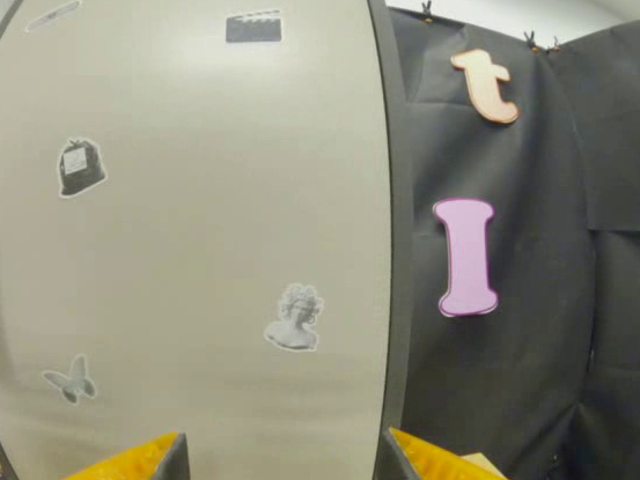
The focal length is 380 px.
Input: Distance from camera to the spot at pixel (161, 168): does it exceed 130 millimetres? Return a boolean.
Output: True
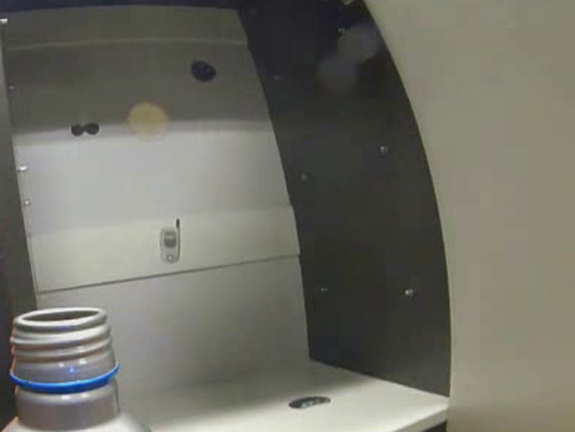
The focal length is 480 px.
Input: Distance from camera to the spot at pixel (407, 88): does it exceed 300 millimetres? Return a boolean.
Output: True
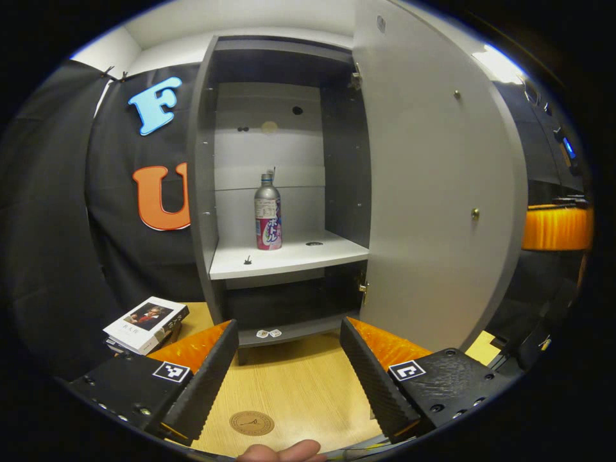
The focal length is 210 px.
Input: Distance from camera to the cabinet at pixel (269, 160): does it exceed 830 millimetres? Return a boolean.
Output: False
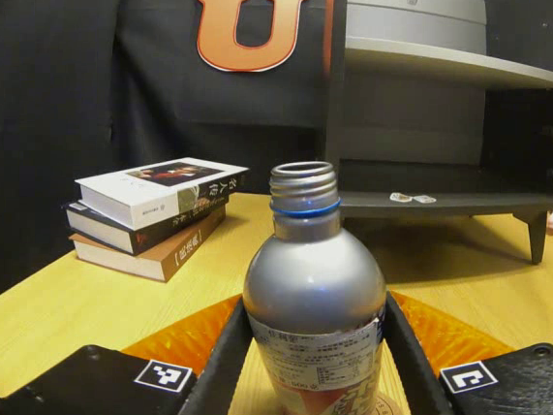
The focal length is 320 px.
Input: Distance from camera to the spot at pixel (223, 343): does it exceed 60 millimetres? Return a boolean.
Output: True
